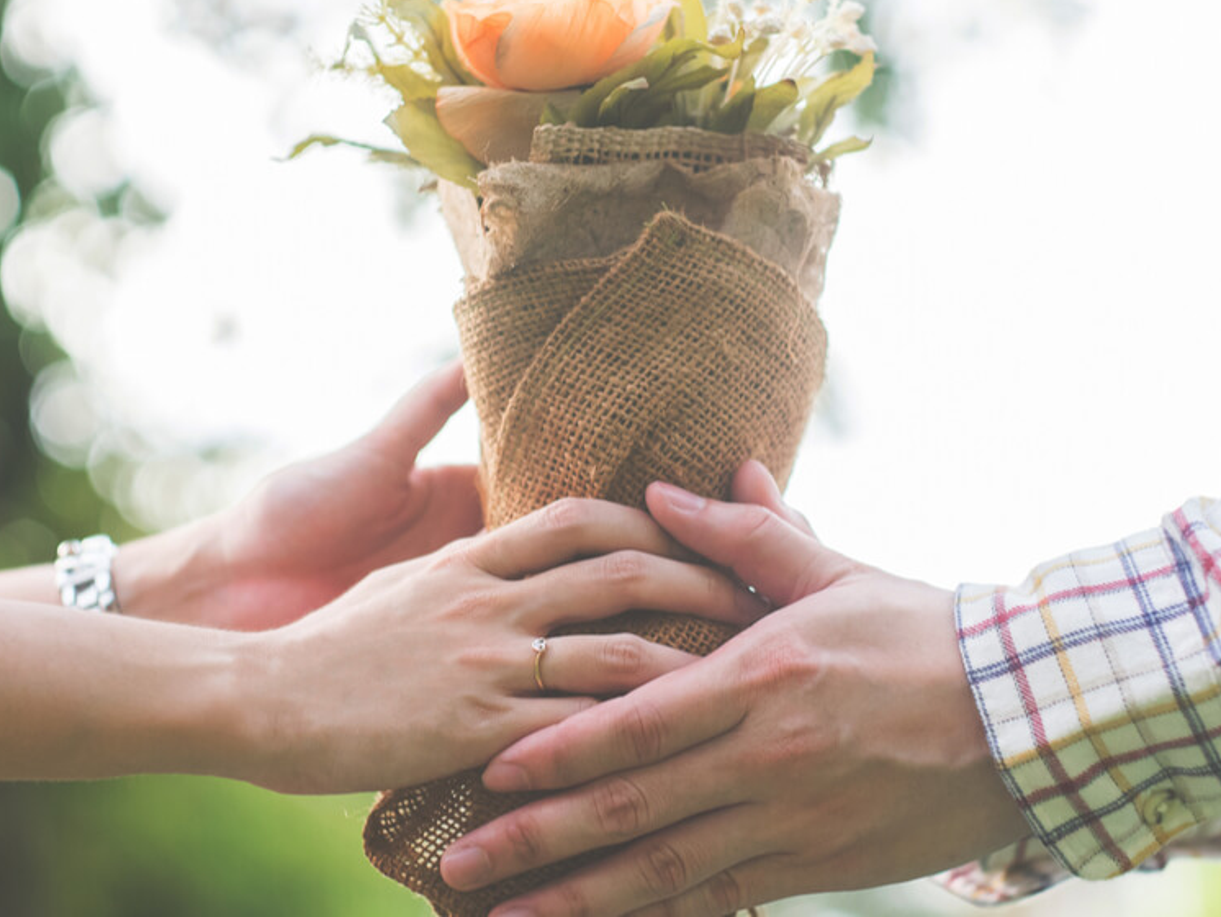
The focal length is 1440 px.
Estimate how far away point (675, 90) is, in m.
0.525
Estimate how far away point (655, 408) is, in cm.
52.5
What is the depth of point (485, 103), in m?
0.519
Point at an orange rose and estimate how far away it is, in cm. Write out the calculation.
Position in the image: (555, 31)
Endpoints: (455, 40), (665, 22)
Span in the image = sqrt((665 - 455)^2 + (40 - 22)^2) = 211 px
Physical span ≈ 7.5 cm
Depth = focal length * physical span / span in the image = 1440 * 7.5 / 211 = 51.2 cm
